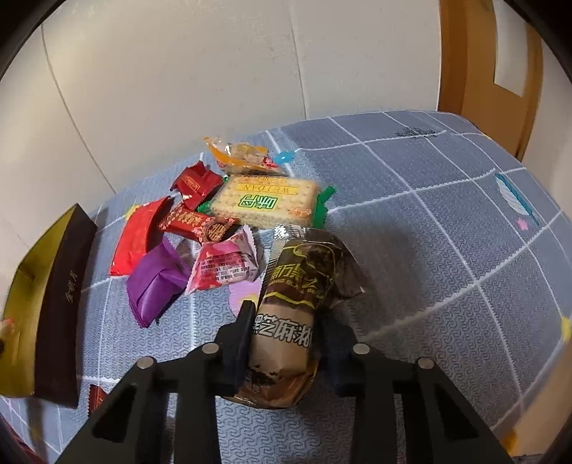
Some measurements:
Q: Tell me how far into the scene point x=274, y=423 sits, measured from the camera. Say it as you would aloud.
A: nine centimetres
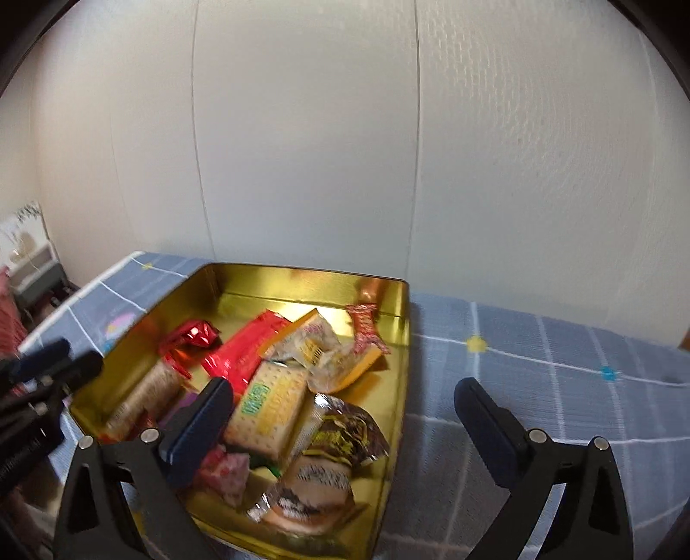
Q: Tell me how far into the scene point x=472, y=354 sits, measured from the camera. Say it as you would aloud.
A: twenty-six centimetres
